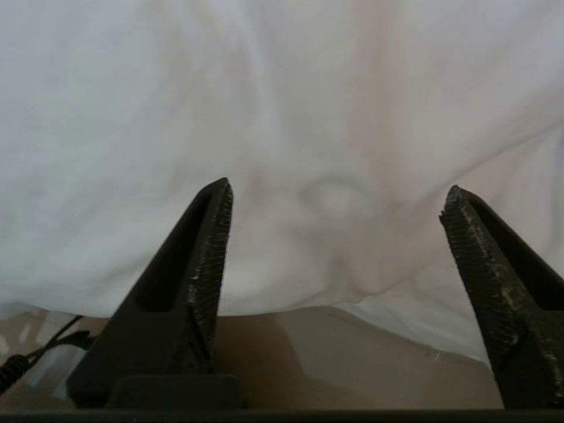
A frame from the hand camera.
Query: How far is pixel (177, 117) from me, looking through this camera?
Result: Roughly 16.6 cm from the viewpoint.
Query: Can you tell if the duvet near (309, 106) is closer to the camera than pixel (482, 240)? Write 1 for yes and 0 for no.
Result: 0
Query: Is pixel (459, 42) farther from the camera than pixel (423, 244), or is it the other way around?
Result: That's pixel (423, 244).
